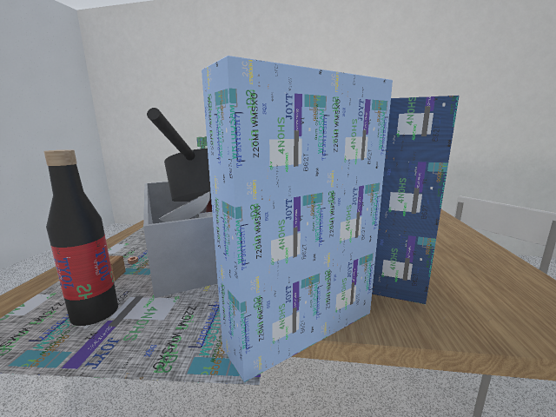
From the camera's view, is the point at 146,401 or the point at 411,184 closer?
the point at 411,184

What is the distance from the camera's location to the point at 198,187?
61.3 cm

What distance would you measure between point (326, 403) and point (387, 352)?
1167 mm

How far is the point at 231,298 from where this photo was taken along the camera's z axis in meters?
0.279

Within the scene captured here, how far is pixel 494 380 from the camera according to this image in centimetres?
136.2

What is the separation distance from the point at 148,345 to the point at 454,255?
1.898ft

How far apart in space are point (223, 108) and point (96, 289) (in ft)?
1.029

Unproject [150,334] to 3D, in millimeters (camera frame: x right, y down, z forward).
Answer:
(-165, 163, 358)

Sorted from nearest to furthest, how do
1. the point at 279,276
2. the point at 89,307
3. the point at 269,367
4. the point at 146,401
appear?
the point at 279,276 < the point at 269,367 < the point at 89,307 < the point at 146,401

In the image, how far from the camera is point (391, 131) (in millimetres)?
370

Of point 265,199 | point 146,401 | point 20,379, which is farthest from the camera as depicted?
point 20,379

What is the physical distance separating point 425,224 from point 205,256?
1.104ft

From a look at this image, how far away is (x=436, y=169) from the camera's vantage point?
36.3cm

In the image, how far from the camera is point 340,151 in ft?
0.949

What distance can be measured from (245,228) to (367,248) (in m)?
0.185

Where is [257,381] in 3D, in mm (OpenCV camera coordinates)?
(-21, 181, 289)

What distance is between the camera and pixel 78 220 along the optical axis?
0.344 meters

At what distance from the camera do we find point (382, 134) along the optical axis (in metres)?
0.321

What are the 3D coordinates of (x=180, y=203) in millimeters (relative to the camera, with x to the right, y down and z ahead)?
(-276, -13, 779)

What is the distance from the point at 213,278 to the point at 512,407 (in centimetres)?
158.6

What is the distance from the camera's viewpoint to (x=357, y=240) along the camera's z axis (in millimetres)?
340

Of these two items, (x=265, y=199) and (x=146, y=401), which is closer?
(x=265, y=199)
